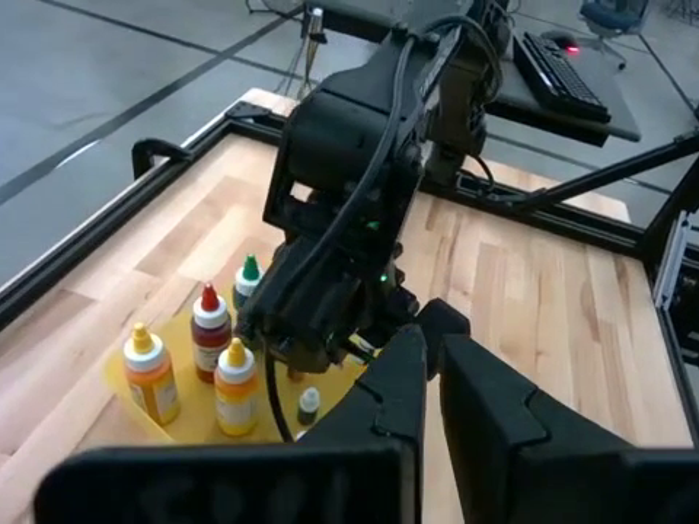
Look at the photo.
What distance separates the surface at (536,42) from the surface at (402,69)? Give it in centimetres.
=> 111.7
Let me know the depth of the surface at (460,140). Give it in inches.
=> 27.7
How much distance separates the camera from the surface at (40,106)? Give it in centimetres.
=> 235.2
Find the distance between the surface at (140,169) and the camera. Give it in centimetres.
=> 71.0
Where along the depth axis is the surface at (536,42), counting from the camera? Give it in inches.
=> 47.1
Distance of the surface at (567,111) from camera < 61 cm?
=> Nope
